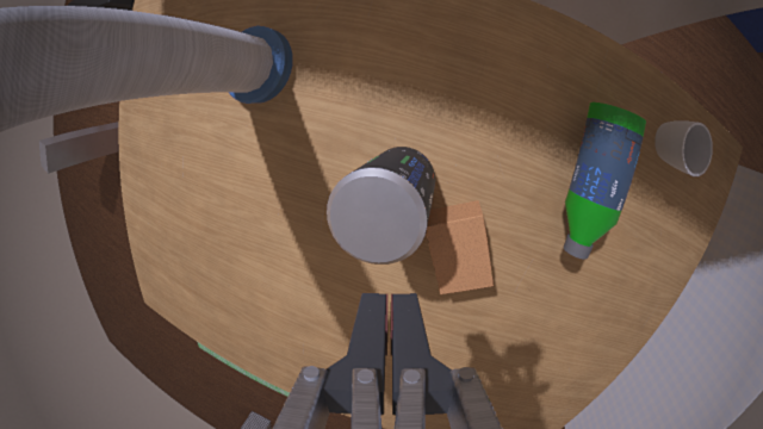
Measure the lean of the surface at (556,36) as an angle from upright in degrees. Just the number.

90

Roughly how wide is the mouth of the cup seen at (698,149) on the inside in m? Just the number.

0.049

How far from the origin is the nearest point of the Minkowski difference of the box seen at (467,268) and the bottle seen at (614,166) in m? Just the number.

0.079

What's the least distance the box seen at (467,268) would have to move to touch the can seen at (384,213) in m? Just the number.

0.009

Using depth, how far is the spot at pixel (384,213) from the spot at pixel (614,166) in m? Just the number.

0.197

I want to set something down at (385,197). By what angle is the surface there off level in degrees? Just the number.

0

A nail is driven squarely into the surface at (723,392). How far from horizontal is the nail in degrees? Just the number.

0

